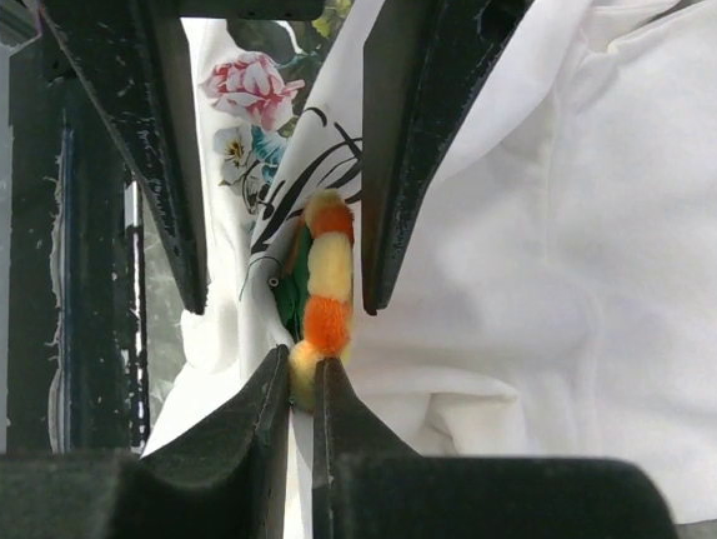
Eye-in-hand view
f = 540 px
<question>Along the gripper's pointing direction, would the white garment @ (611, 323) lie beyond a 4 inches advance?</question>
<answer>no</answer>
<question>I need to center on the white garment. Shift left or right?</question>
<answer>right</answer>
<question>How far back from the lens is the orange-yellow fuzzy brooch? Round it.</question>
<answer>around 5 inches</answer>
